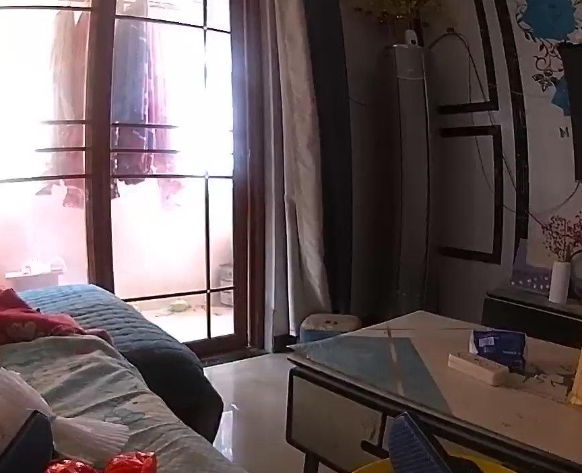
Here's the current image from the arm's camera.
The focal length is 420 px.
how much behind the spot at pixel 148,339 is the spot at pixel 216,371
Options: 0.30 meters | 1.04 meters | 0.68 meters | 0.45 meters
1.04 meters
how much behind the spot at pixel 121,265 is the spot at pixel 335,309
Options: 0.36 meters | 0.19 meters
0.36 meters
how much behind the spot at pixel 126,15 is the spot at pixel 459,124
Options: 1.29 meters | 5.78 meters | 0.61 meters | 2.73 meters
0.61 meters
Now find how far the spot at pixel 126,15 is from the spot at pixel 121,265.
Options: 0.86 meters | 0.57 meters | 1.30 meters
1.30 meters
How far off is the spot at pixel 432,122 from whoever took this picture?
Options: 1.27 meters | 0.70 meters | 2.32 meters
2.32 meters
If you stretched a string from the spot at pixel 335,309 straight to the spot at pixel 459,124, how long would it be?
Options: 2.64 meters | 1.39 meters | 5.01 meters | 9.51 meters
1.39 meters
